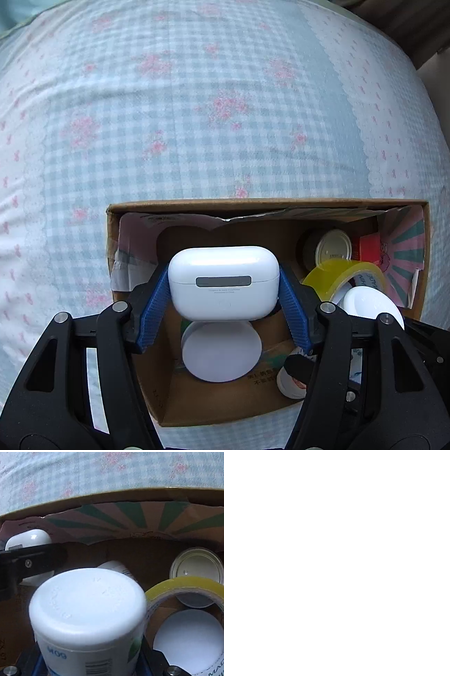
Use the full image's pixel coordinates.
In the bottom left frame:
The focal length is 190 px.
Question: Between the white plastic bottle @ x=89, y=622 and the earbud case @ x=28, y=539, which is nearer the lens?
(A) the earbud case (B) the white plastic bottle
Answer: B

Question: Would you say the point at x=70, y=530 lies more than 0.1 m from where the camera is?
(A) No (B) Yes
Answer: B

Question: Depth of the yellow tape roll @ x=208, y=609 from the viewer?
(A) 0.64 m (B) 0.31 m (C) 0.15 m (D) 0.08 m
Answer: C

Question: Find how much deeper the point at x=59, y=531 is than the tin can @ x=197, y=568 in this image.
(A) 0.04 m (B) 0.01 m (C) 0.02 m (D) 0.07 m
Answer: A

